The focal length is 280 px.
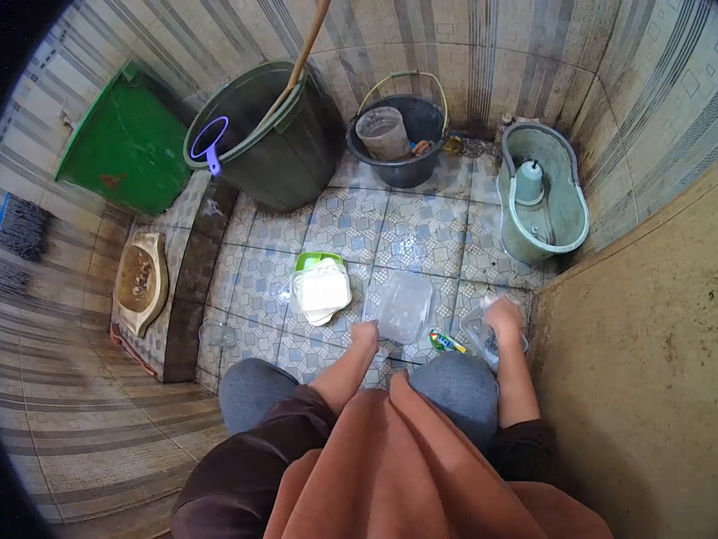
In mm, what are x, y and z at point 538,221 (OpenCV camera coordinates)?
(538, -152, 699)

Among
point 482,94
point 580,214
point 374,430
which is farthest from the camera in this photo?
point 482,94

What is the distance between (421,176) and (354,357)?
61.0cm

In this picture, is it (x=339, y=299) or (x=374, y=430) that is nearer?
(x=374, y=430)

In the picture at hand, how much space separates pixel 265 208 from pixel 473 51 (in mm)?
866

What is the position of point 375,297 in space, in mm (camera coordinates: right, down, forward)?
(47, 79, 773)

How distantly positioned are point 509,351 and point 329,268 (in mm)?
505

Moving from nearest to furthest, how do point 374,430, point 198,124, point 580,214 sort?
1. point 374,430
2. point 580,214
3. point 198,124

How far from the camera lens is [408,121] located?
31.27 inches

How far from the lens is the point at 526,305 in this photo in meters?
0.66

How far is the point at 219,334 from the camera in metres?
0.90

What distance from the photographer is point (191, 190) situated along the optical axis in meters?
0.92

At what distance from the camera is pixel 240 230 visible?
3.305 ft

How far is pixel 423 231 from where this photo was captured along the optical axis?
0.80 meters

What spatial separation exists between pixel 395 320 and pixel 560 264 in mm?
500

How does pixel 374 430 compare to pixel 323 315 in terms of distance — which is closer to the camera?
pixel 374 430

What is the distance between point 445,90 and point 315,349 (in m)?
0.86

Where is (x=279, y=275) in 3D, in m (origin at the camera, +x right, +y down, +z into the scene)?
(-0.268, 0.019, 0.901)

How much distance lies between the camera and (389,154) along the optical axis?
755 mm

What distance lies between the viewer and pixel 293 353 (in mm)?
822

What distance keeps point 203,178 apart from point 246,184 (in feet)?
0.85

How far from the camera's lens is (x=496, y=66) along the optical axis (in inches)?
19.87
